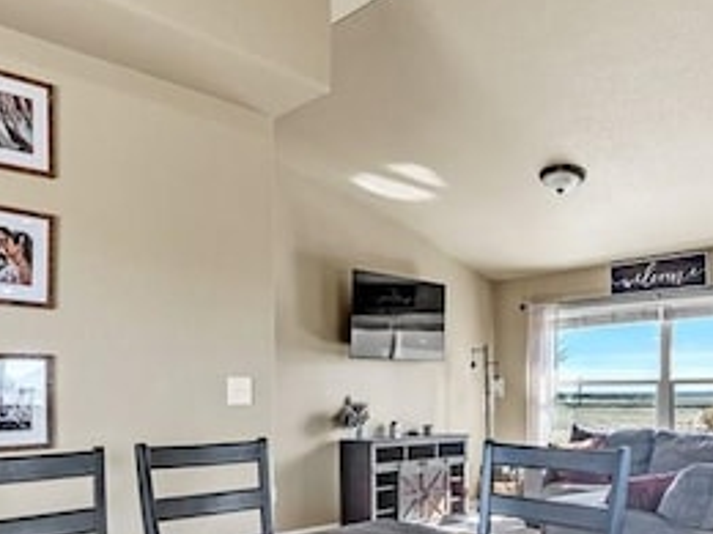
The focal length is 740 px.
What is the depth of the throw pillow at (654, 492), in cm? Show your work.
Edges: (628, 483), (673, 483)
Real span ≈ 22.2 cm
Span in the image = 673 - 628 = 45 px
Distance from the camera = focal length · real span / span in the image = 740 · 22.2 / 45 = 365.1 cm
